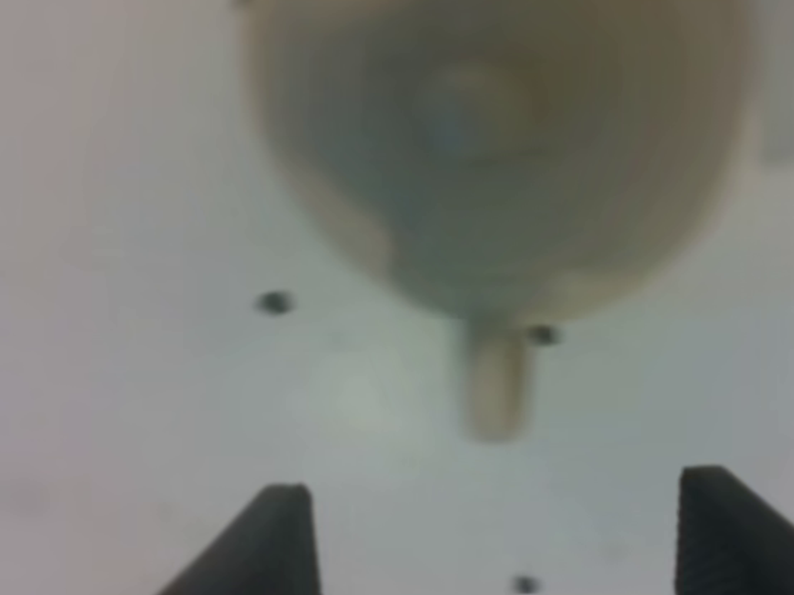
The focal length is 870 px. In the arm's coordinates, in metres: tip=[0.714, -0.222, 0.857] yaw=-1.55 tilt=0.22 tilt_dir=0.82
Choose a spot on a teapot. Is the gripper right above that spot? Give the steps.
Teapot: pixel (494, 125)
Going straight down, the gripper lands at: (525, 313)
Offset right in the picture ≈ -0.009 m
Offset up in the picture ≈ 0.048 m
Picture right, in the arm's axes = (cos(yaw), sin(yaw)) = (cos(-1.55), sin(-1.55)) = (0.021, -1.000)
Picture up, in the arm's axes = (-sin(yaw), cos(yaw)) = (1.000, 0.021)
Move = offset right × picture right + offset up × picture up = -0.009 × (0.021, -1.000) + 0.048 × (1.000, 0.021) = (0.048, 0.010) m
New position = tip + move = (0.714, -0.222) + (0.048, 0.010) = (0.762, -0.212) m
Distance to move = √(0.048² + 0.010²) = 0.049 m
Lined up (within 0.02 m)? 0.049 ≥ 0.02, so no
